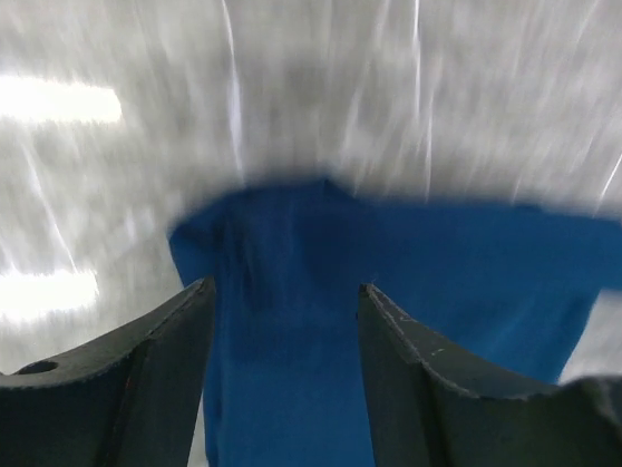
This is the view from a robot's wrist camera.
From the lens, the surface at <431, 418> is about 6.5 cm away.
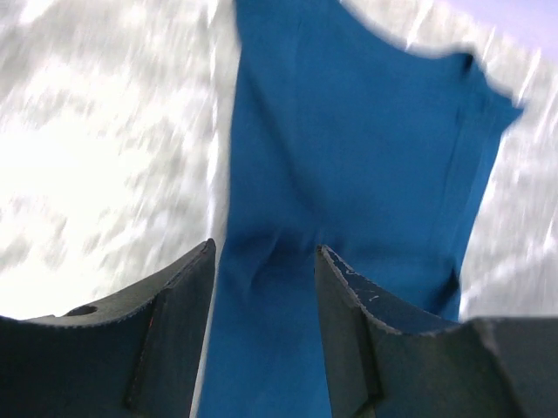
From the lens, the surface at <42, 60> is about 20.2 cm away.
